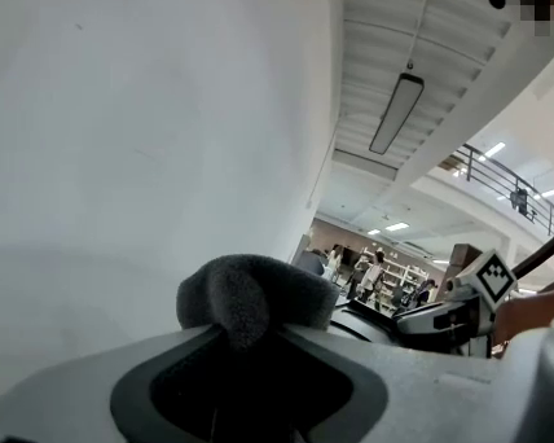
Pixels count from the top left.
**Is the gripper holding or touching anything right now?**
It seems to have a dark grey, soft-looking, fuzzy item at its jaws.

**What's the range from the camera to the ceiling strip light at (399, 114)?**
1.44m

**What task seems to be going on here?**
The gripper seems to be handling a soft, dark item, though the exact purpose isn't clear from the photo.

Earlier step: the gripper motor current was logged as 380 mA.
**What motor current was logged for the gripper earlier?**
The gripper motor current was logged as 380 mA.

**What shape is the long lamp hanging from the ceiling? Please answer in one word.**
Rectangular

